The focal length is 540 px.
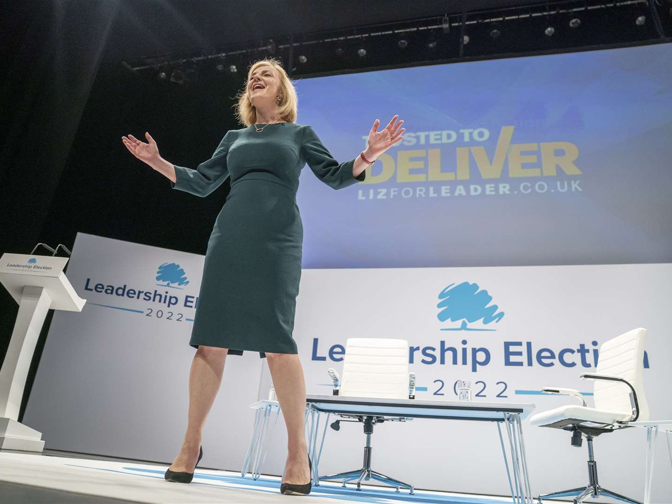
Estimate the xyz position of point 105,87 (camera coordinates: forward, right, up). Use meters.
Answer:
(5.92, -2.54, 1.81)

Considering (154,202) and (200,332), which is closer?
(200,332)

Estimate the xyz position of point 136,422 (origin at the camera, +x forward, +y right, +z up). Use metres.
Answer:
(4.81, -1.78, -1.52)

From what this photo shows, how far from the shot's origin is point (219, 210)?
5.73 m

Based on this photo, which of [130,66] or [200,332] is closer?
[200,332]

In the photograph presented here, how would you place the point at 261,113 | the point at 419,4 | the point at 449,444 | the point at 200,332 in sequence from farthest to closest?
the point at 419,4, the point at 449,444, the point at 261,113, the point at 200,332

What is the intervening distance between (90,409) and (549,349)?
13.2 ft

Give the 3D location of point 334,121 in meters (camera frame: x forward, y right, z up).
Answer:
(5.58, -0.02, 1.35)

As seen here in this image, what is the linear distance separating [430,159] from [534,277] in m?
1.47

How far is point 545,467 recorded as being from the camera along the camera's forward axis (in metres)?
4.16

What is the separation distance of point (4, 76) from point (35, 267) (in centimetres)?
173

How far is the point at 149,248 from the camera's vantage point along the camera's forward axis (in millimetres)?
5383

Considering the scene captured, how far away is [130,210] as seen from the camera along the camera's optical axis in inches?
225

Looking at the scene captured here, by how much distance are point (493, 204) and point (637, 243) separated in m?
1.23

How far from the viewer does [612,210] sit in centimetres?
473

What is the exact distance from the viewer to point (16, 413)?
3526 mm

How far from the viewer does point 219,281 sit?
1604 mm

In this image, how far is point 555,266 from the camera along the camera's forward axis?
4.62 meters

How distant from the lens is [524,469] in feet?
8.21

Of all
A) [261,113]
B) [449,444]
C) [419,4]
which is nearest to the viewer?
[261,113]

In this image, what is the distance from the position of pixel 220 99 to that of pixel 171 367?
2975 millimetres

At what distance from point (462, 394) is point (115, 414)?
3247 mm

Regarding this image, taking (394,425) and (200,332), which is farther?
(394,425)
